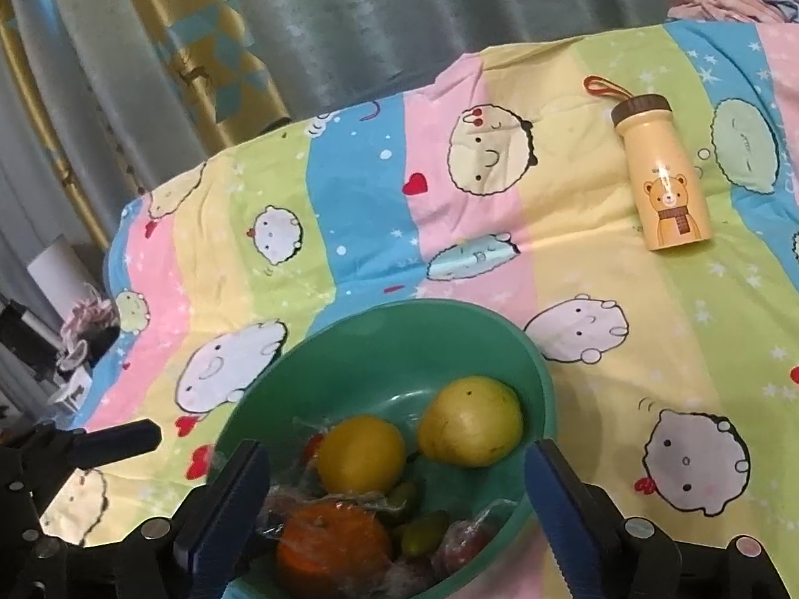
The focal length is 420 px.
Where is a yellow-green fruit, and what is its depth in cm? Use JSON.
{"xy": [471, 425], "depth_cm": 22.4}
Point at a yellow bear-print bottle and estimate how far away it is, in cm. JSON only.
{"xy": [669, 197], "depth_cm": 28.6}
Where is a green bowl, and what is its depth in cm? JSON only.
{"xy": [381, 362], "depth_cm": 30.1}
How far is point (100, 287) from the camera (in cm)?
106.4
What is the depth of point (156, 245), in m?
0.56
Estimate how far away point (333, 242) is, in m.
0.49
